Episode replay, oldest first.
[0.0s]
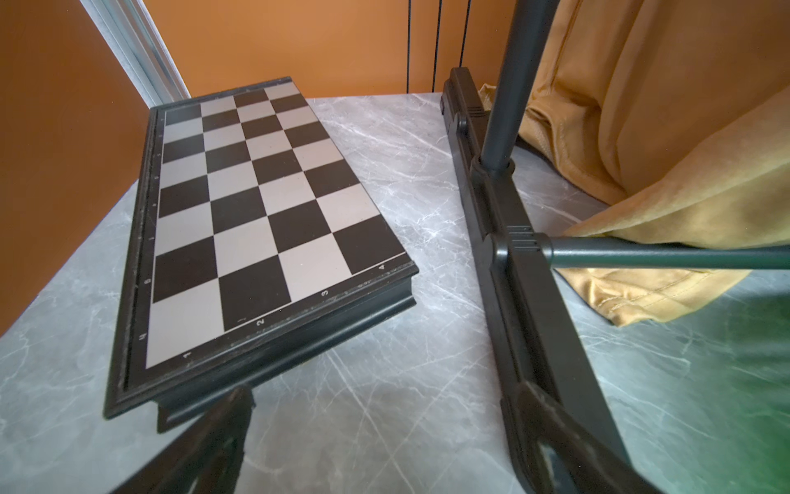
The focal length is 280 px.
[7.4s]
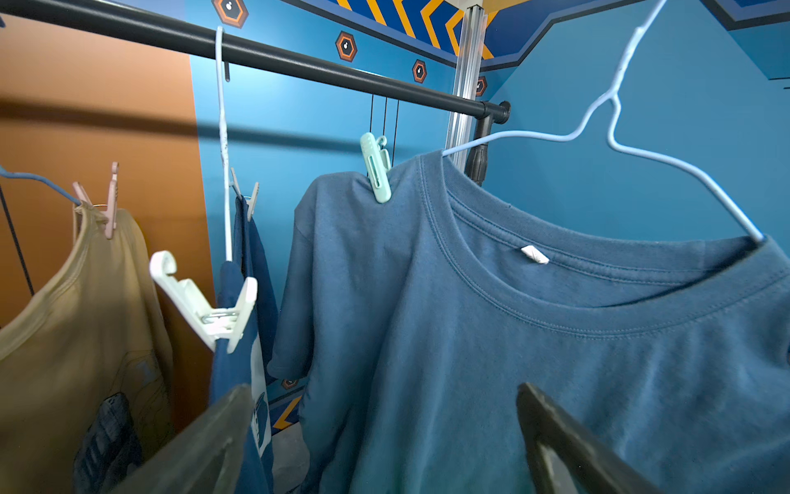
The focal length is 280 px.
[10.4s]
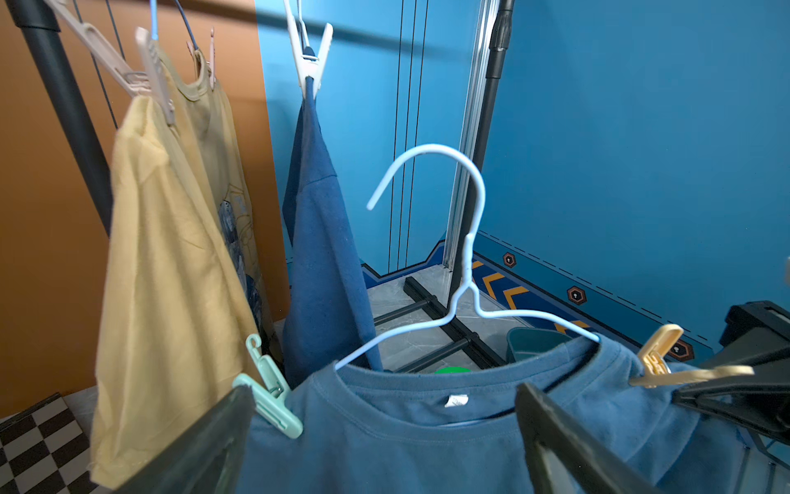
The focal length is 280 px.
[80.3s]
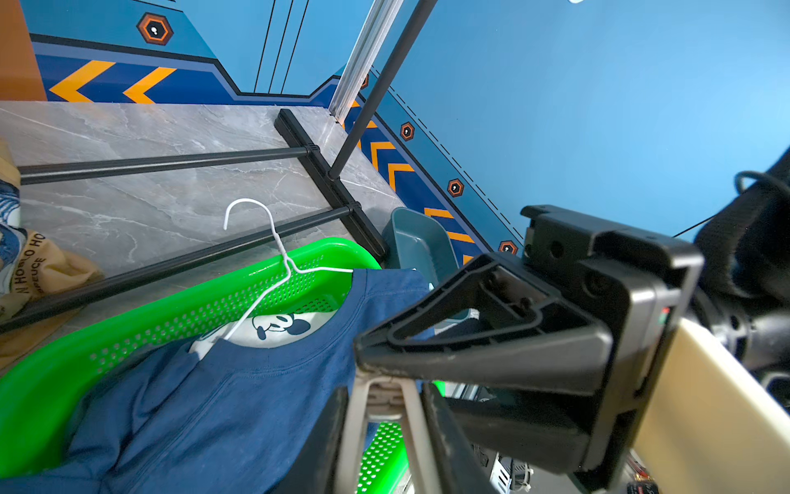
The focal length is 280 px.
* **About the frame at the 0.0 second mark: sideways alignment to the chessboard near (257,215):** 9cm left.
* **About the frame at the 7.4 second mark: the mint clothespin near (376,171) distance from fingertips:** 17cm.
